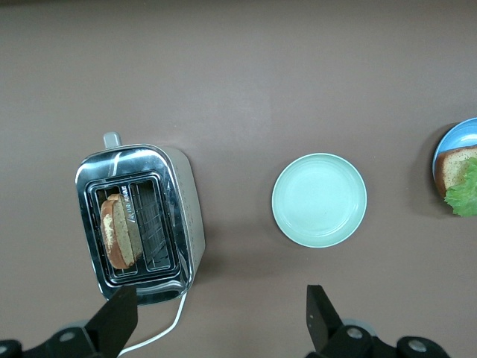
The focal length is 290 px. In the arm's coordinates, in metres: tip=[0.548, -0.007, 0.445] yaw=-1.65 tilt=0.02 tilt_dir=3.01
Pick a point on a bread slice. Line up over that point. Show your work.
Bread slice: pixel (120, 233)
Where the gripper would land: (236, 187)
Gap right in the picture ≈ -0.160 m
Gap up in the picture ≈ -0.033 m
Picture right, in the arm's axes = (cos(yaw), sin(yaw)) = (cos(-1.65), sin(-1.65)) = (-0.079, -0.997)
Picture up, in the arm's axes = (-sin(yaw), cos(yaw)) = (0.997, -0.079)
Move = gap right · picture right + gap up · picture up = -0.160 · (-0.079, -0.997) + (-0.033) · (0.997, -0.079) = (-0.020, 0.162) m
Target = tip + move = (0.548, -0.007) + (-0.020, 0.162) = (0.528, 0.155) m
Length of the move = √((-0.020)² + 0.162²) = 0.163 m
Lined up to begin with (within 0.02 m)? 0.163 ≥ 0.02, so no
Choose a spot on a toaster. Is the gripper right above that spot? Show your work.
Toaster: pixel (182, 215)
Where the gripper would land: (236, 187)
Gap right in the picture ≈ -0.079 m
Gap up in the picture ≈ -0.019 m
Picture right, in the arm's axes = (cos(yaw), sin(yaw)) = (cos(-1.65), sin(-1.65)) = (-0.079, -0.997)
Picture up, in the arm's axes = (-sin(yaw), cos(yaw)) = (0.997, -0.079)
Move = gap right · picture right + gap up · picture up = -0.079 · (-0.079, -0.997) + (-0.019) · (0.997, -0.079) = (-0.013, 0.080) m
Target = tip + move = (0.548, -0.007) + (-0.013, 0.080) = (0.535, 0.073) m
Length of the move = √((-0.013)² + 0.080²) = 0.081 m
Lined up (within 0.02 m)? 0.081 ≥ 0.02, so no
